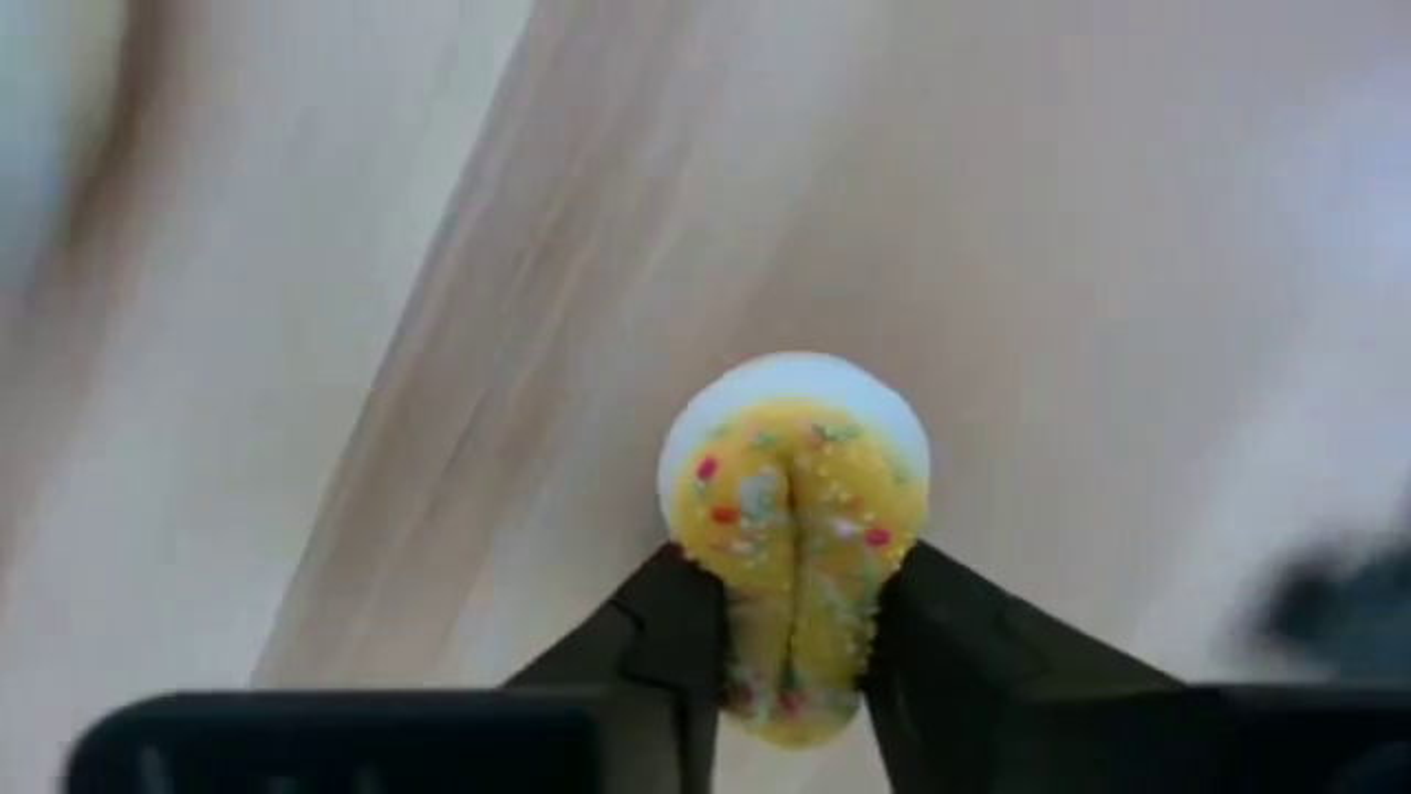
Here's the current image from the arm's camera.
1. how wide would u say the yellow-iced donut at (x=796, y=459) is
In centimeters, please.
2.7
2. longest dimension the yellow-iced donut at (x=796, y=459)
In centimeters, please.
3.9
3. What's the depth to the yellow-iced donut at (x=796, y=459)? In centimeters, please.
7.9
